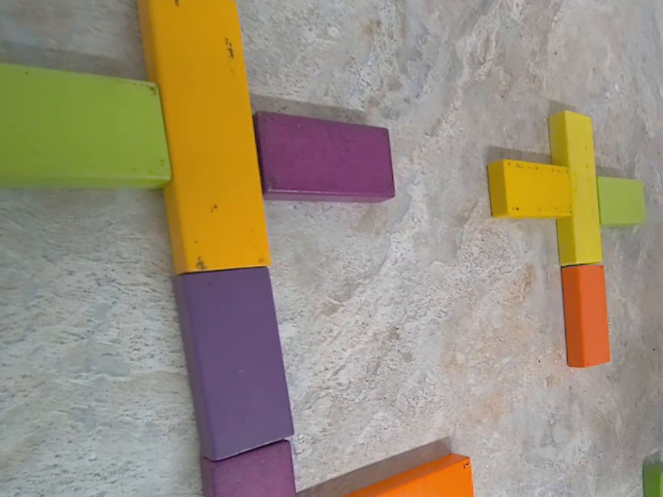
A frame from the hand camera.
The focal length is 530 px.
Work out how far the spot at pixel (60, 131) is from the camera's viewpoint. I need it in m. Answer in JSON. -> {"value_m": 0.180}
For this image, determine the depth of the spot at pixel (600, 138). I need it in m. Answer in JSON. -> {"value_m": 0.341}
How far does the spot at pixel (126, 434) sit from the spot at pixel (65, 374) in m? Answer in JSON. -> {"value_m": 0.025}
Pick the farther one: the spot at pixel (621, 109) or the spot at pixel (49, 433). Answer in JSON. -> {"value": "spot at pixel (621, 109)"}
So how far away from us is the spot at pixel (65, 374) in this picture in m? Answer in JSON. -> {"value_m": 0.185}
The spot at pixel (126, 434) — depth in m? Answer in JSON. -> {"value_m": 0.190}
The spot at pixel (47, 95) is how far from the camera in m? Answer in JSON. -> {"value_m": 0.180}
